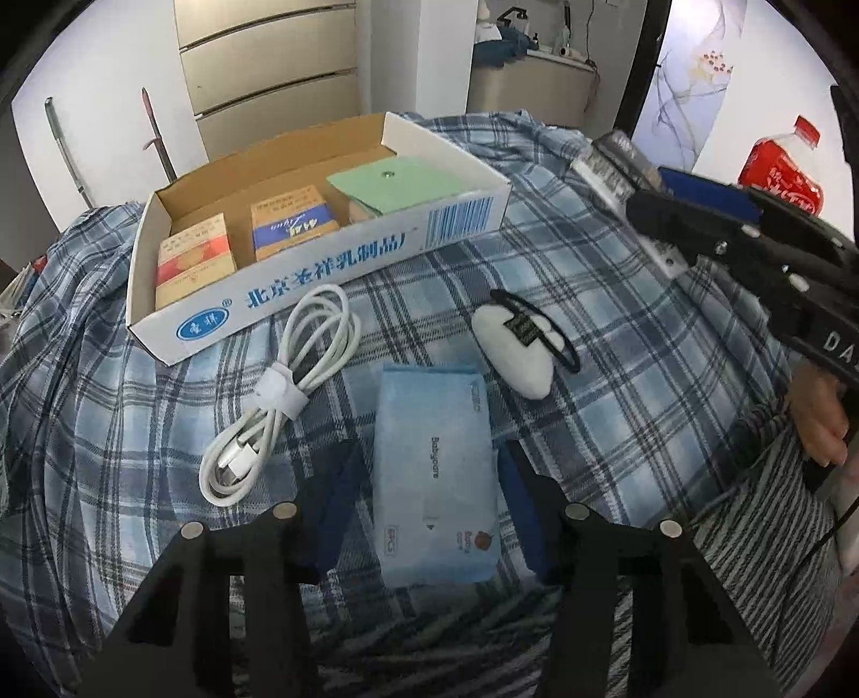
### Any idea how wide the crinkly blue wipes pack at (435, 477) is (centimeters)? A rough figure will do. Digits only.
4

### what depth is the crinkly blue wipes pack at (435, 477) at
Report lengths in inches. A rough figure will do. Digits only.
4

